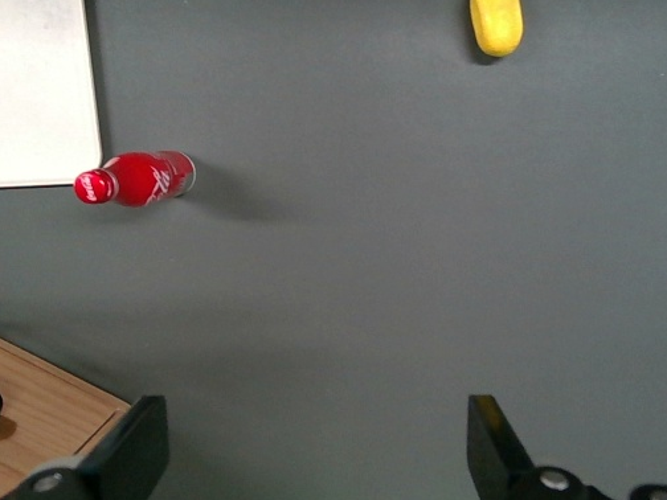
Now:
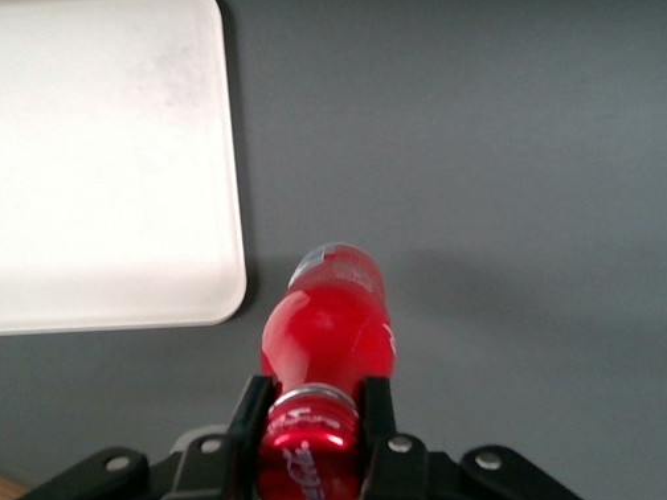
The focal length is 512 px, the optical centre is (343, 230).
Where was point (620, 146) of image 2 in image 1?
[362, 61]
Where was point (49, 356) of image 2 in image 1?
out of view
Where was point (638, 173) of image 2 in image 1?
[376, 81]
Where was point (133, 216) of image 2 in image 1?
[22, 108]
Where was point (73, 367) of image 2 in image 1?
out of view
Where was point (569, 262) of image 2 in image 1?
[330, 145]
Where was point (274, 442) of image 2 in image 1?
moved
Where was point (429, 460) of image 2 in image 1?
on the gripper
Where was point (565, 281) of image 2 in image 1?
[328, 159]
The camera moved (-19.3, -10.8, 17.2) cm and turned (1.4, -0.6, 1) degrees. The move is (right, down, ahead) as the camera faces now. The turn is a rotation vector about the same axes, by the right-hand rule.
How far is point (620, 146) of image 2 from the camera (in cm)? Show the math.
Same point in image 1: (362, 61)
Lens distortion: small
Corrected for the turn = (362, 61) rotated by (-1.4, 0.6, -1) degrees = (364, 74)
Parallax in x = 364 − 620 = -256 px
Pixels from centre = 364 − 343 = 21 px
Depth = (focal length × move right − pixels from centre × move ahead) / parallax = (512 × (-19.3) − 21 × 17.2) / (-256) = (-9881.6 − 361.2) / (-256) = -10242.8 / (-256) = 40.0 cm
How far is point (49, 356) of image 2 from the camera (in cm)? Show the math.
Same point in image 1: out of view, so can't triangulate
Depth by eye ≈ 43.6 cm
